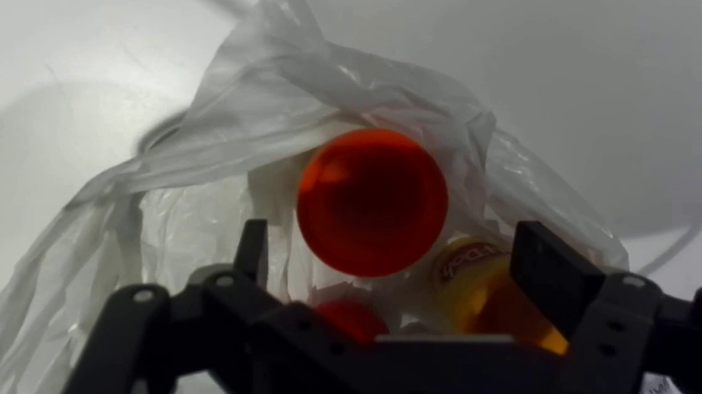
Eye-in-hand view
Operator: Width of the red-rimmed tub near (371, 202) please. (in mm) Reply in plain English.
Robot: The red-rimmed tub near (371, 202) has a width of 51 mm.
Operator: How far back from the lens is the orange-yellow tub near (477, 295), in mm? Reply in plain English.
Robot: The depth of the orange-yellow tub near (477, 295) is 174 mm.
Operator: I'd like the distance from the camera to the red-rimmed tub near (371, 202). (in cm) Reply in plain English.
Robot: The camera is separated from the red-rimmed tub near (371, 202) by 15.9 cm.
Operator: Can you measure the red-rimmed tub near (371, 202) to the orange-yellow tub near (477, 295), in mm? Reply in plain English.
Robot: Between the red-rimmed tub near (371, 202) and the orange-yellow tub near (477, 295), the distance is 58 mm.
